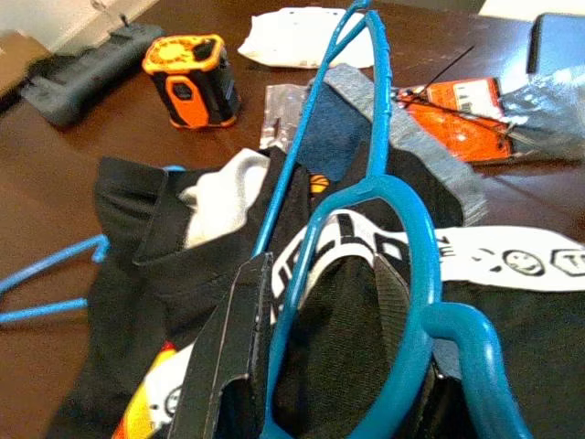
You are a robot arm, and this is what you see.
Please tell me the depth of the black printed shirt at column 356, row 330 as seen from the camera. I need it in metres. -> 0.112 metres
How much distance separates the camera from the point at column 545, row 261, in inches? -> 5.4 inches
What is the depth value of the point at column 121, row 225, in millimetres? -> 225 millimetres
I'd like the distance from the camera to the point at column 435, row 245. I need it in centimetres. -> 8.2 centimetres
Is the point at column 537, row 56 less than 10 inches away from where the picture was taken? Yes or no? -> no
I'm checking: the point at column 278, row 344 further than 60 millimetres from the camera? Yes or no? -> yes
